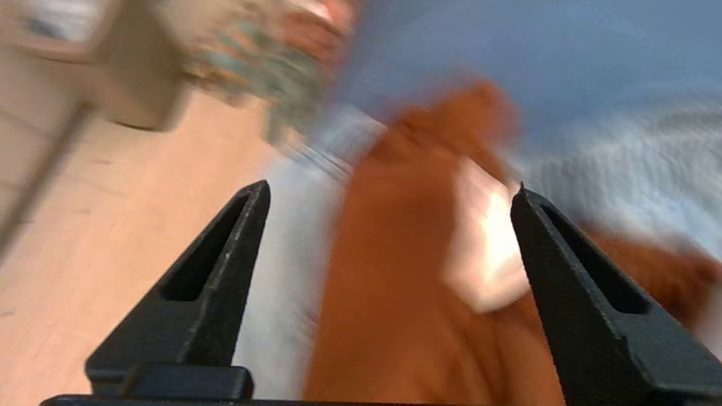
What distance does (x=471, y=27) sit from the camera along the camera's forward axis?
0.851ft

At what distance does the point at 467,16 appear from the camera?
258 millimetres

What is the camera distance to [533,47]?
0.253m
